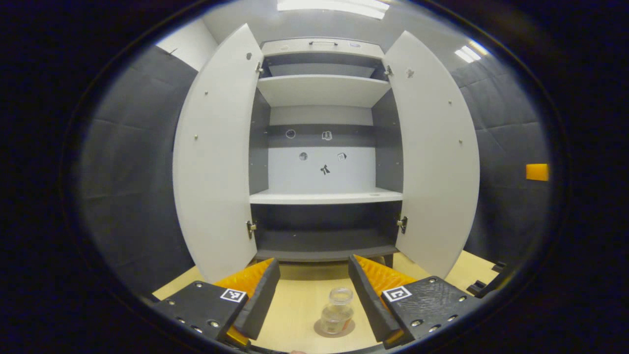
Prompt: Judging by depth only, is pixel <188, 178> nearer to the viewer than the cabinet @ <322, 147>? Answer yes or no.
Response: yes

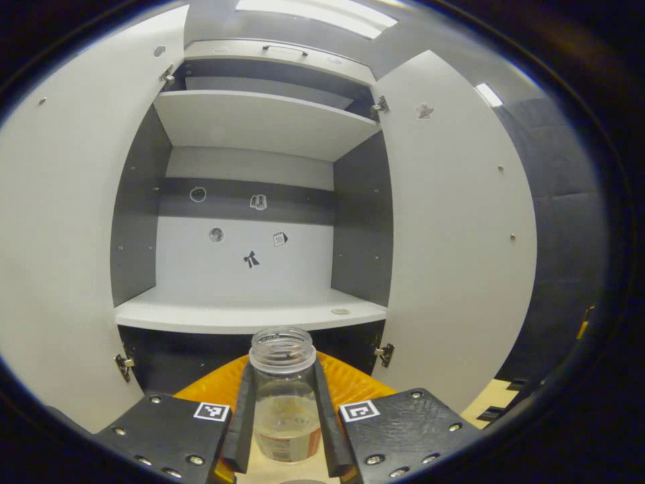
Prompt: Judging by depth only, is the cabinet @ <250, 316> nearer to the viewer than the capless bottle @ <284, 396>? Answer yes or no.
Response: no

